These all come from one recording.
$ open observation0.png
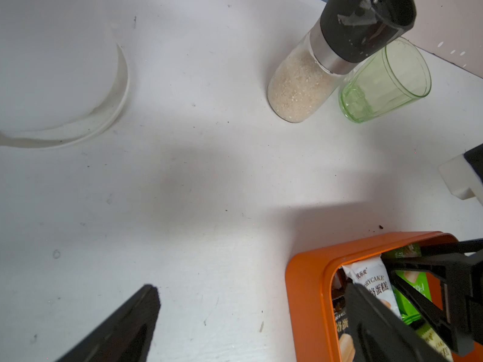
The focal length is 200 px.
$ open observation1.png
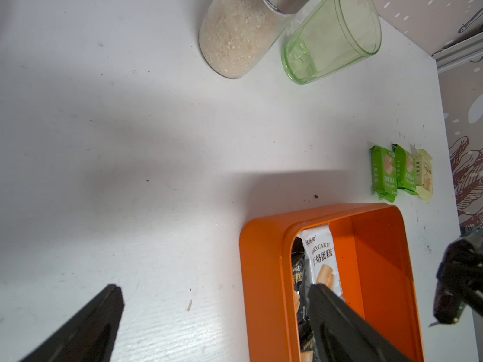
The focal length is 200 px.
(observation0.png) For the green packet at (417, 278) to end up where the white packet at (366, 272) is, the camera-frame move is 0.063 meters left, 0.015 meters up and 0.021 meters back.
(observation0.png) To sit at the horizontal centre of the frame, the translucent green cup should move left.
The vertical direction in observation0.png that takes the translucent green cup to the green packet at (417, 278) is down.
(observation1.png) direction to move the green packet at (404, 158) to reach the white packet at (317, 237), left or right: left
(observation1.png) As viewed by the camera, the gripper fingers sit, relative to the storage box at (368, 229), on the left.
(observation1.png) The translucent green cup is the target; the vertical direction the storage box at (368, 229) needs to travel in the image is up.
